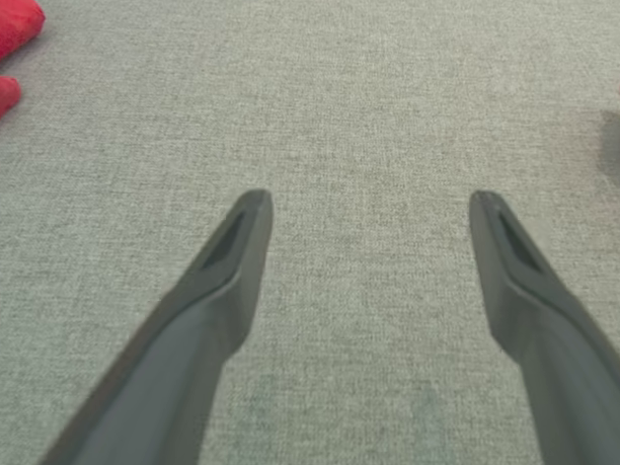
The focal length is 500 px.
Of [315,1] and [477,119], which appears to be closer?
[477,119]

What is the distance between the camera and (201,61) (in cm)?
22.2

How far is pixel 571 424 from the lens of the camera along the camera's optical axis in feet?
0.22

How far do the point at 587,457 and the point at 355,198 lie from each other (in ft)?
0.40

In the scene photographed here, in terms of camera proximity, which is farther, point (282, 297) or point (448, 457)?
point (282, 297)

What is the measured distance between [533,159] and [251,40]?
14.0cm

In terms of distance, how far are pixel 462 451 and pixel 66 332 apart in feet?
0.38

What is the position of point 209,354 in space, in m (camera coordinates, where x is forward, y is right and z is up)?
(0.081, -0.015, -0.019)

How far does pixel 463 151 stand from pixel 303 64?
0.275 ft

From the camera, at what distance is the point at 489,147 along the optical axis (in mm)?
189

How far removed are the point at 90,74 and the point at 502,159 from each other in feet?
0.58

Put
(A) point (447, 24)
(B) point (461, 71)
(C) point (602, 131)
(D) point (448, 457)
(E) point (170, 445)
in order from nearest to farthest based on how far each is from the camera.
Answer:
1. (E) point (170, 445)
2. (D) point (448, 457)
3. (C) point (602, 131)
4. (B) point (461, 71)
5. (A) point (447, 24)

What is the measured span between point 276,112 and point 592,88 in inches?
5.69

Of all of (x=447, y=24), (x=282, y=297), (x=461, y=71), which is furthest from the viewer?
(x=447, y=24)

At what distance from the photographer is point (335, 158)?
0.19 m

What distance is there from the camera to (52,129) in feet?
0.64

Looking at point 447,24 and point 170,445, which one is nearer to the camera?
point 170,445

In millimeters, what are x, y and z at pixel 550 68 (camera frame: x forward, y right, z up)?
(219, 114, 77)

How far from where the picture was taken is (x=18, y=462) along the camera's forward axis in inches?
5.23

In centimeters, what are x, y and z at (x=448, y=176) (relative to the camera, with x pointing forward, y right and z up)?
(18.0, 5.2, 2.1)

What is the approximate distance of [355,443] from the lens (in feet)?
0.44

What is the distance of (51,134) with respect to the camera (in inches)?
7.65

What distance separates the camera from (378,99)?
0.674 feet
